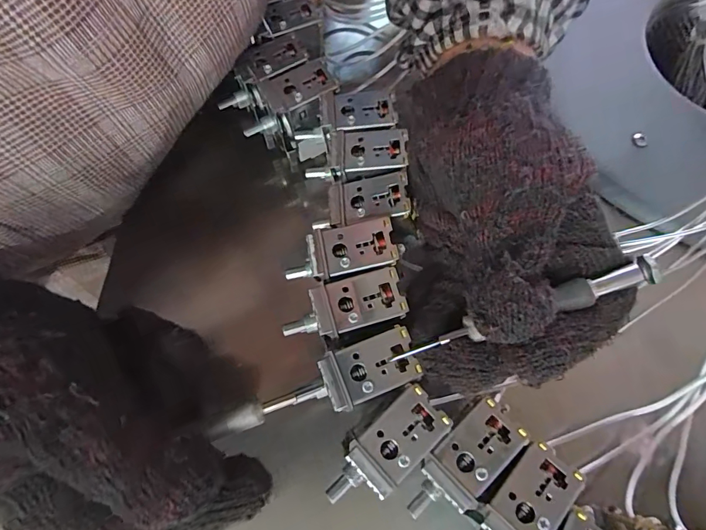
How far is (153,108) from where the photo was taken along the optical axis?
19.0cm

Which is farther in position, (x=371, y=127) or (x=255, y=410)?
(x=371, y=127)

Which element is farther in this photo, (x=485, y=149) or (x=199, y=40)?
(x=199, y=40)

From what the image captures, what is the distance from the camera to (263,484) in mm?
163

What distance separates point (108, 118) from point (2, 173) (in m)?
0.045

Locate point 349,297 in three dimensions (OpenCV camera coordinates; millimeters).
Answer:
(-2, 14, 185)

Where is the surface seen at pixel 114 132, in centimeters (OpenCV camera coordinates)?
(-10.2, -5.7, 18.9)

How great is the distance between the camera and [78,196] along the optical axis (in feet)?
0.662

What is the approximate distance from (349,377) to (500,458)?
0.063 m

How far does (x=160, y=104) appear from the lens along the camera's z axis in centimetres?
19.0

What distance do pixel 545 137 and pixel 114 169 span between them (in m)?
0.185

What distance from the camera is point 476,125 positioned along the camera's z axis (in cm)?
16.6

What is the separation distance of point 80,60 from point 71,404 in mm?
117

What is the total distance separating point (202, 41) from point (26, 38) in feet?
0.226

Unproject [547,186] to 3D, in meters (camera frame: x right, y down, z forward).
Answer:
(0.068, -0.027, 0.153)

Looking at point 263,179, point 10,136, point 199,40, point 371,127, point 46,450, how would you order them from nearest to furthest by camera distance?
point 46,450
point 10,136
point 199,40
point 371,127
point 263,179

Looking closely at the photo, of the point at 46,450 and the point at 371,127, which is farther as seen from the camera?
the point at 371,127

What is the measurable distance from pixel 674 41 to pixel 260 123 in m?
0.302

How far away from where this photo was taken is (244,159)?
1.000ft

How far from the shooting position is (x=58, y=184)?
0.189 m

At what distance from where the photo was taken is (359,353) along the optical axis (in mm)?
176

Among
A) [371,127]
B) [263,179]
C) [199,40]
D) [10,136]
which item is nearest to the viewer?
[10,136]

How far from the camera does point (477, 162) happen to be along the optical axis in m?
0.162
